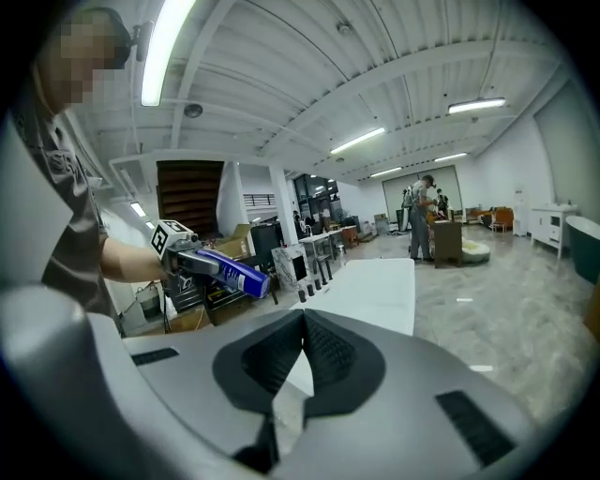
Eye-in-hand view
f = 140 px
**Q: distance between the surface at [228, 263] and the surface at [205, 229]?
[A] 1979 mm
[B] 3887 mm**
B

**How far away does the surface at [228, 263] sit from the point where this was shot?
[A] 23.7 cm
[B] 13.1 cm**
A

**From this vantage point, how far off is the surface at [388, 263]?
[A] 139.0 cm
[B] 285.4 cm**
A

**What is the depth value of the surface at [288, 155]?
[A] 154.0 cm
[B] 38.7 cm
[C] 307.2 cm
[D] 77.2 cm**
C

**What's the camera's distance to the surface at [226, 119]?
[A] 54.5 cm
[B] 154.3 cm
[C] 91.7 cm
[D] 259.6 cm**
B

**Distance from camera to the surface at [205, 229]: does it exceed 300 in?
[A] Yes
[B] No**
B

